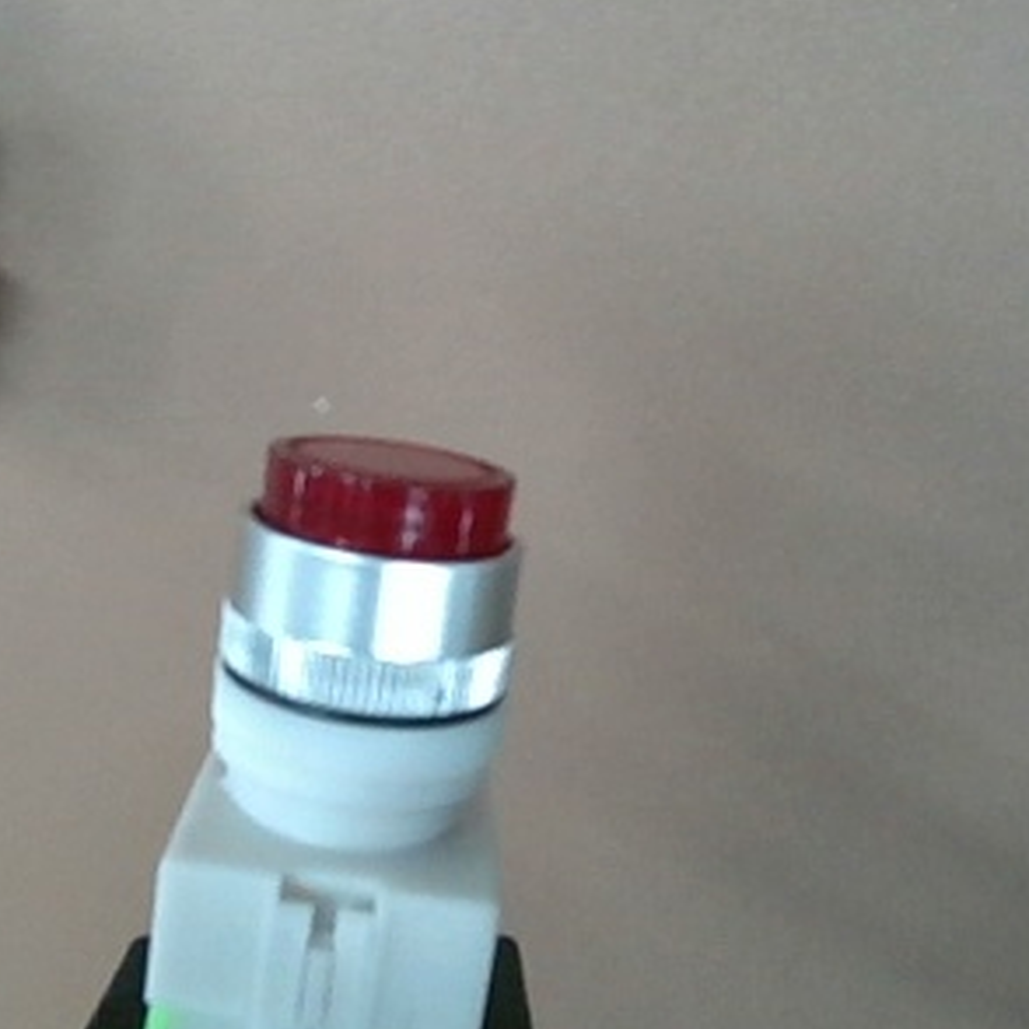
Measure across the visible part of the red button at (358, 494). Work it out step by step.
Physical span ≈ 2.2 cm
Edge pixels: (262, 485), (510, 510)
Span in the image = √((510 − 262)² + (510 − 485)²) = 249 px
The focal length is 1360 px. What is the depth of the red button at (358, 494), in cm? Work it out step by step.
Depth = focal length × physical span ÷ span in the image = 1360 × 2.2 ÷ 249 = 12.0 cm
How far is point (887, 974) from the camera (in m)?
0.301
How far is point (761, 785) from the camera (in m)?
0.291
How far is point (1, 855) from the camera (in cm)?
34.0
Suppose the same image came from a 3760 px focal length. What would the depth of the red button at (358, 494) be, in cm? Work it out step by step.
Depth = focal length × physical span ÷ span in the image = 3760 × 2.2 ÷ 249 = 33.2 cm
